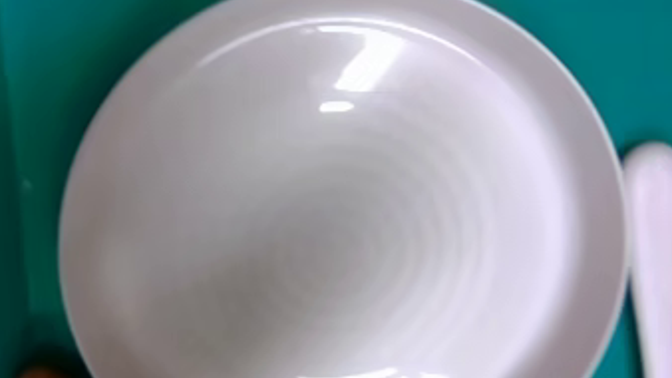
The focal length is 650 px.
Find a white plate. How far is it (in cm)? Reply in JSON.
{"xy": [346, 215], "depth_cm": 22.6}
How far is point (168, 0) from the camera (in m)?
0.21
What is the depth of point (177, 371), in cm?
24.1
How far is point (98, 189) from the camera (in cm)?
21.8
